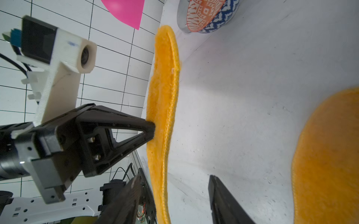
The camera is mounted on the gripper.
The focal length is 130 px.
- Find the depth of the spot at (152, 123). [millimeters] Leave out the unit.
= 139
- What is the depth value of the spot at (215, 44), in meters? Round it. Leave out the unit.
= 0.26
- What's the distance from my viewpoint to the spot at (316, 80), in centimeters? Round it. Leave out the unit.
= 13
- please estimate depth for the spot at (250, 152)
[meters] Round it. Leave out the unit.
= 0.18
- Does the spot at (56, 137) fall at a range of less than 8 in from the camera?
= Yes.
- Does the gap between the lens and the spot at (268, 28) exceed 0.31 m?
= No.
